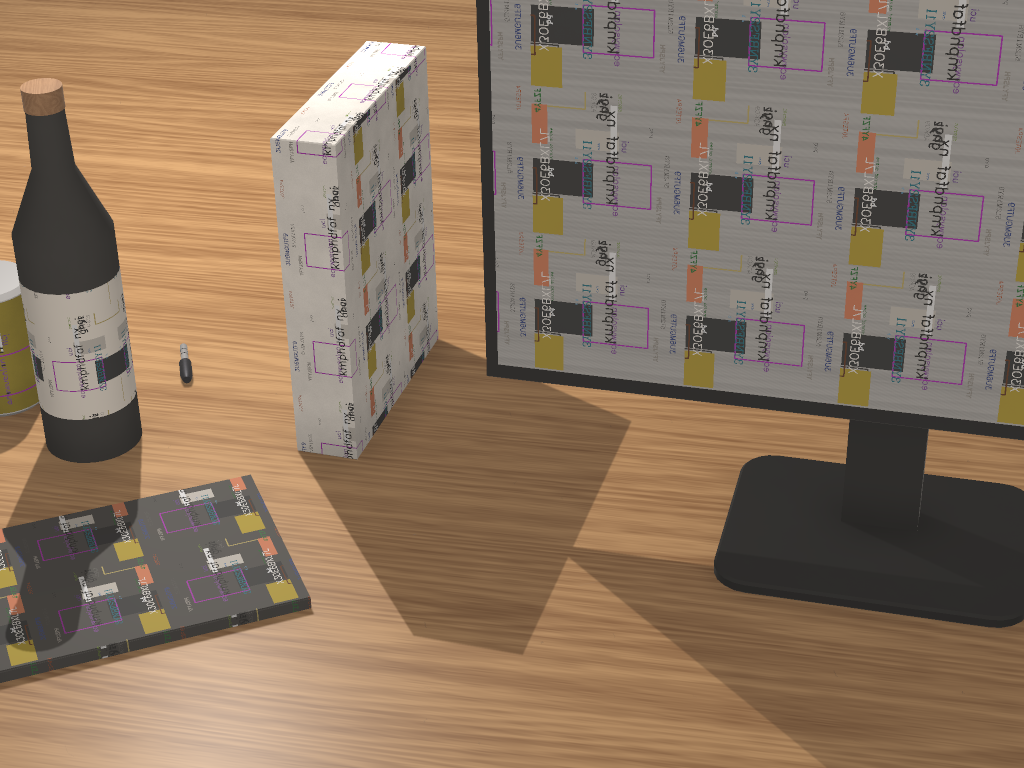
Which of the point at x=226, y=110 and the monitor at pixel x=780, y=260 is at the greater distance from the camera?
The point at x=226, y=110, it's more distant.
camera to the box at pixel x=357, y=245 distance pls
Roughly 1.46 m from the viewpoint.
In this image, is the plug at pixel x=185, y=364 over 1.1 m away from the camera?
Yep.
